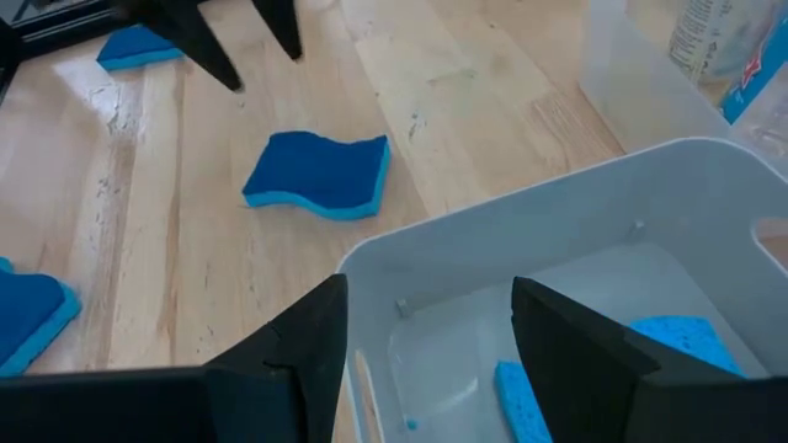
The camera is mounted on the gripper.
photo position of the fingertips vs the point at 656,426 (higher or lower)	higher
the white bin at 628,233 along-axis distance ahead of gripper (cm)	12
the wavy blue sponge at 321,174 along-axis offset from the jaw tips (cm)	20
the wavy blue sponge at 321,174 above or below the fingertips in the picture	above
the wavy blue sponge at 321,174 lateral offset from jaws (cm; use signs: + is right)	-7
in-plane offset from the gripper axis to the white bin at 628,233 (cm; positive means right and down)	+12, +3
